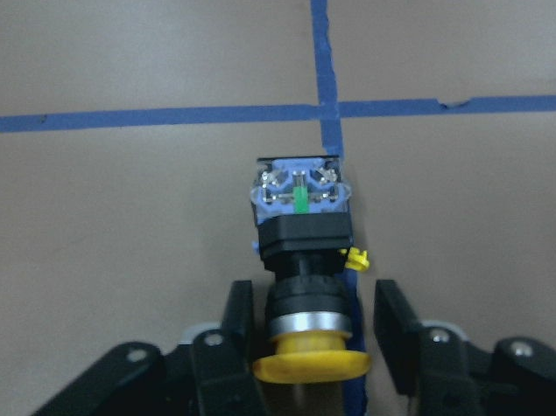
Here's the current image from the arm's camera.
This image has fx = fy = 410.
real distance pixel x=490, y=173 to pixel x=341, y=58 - 9 centimetres.
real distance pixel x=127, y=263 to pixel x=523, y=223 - 17 centimetres.
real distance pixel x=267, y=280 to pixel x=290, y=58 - 12 centimetres.
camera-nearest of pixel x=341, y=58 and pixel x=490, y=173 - Pixel x=490, y=173.
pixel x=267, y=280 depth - 17 centimetres.
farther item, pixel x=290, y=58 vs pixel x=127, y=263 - Pixel x=290, y=58.
